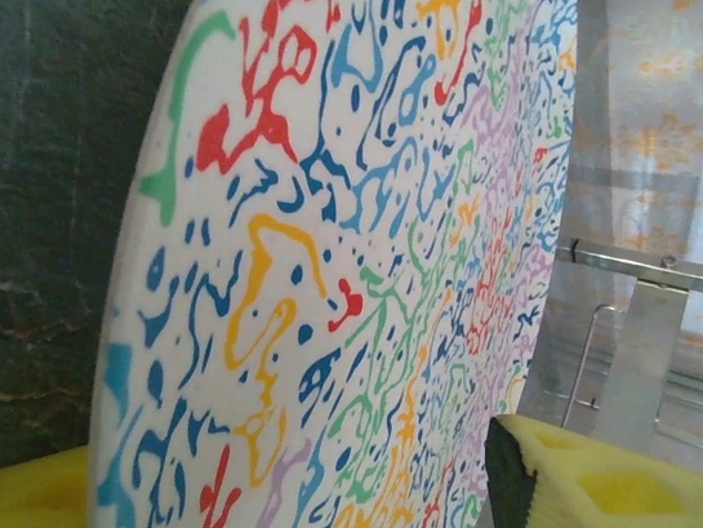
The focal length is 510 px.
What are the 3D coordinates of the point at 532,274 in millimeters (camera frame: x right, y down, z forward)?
(87, 5, 248)

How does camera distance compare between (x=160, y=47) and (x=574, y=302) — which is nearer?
(x=160, y=47)

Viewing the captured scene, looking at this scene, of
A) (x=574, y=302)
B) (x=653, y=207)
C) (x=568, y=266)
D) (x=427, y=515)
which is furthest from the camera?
(x=653, y=207)

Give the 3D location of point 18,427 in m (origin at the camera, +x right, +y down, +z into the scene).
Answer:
(-0.048, 0.024, 0.071)

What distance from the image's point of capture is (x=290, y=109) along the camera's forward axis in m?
0.079

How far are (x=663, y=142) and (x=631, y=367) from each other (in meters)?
0.164

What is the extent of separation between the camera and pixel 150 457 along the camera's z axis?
64 millimetres

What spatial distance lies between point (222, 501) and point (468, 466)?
0.158 metres

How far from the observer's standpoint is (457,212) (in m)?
0.151

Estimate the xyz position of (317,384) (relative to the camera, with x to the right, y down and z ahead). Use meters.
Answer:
(-0.007, 0.025, 0.105)

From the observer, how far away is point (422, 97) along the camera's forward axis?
4.64 inches

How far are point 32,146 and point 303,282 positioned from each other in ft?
0.154

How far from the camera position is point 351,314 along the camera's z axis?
4.35 inches

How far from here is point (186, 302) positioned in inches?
2.58

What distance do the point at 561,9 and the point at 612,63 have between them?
0.543 feet

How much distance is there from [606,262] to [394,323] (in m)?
0.271

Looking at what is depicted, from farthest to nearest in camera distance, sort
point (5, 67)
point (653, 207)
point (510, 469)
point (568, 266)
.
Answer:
point (653, 207) > point (568, 266) > point (510, 469) > point (5, 67)

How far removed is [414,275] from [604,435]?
244 mm

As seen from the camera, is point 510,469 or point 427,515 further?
point 427,515

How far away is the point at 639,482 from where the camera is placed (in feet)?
0.233

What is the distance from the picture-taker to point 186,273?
0.212 feet

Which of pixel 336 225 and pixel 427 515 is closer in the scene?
pixel 336 225

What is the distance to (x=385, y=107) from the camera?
0.105 metres
